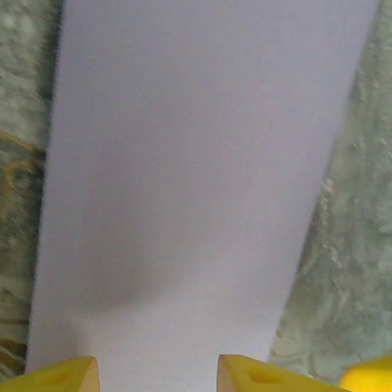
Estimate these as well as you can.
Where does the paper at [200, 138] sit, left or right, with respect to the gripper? Right, judging by the image.
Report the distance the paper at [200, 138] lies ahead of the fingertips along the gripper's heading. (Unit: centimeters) About 3.2 cm along the axis.
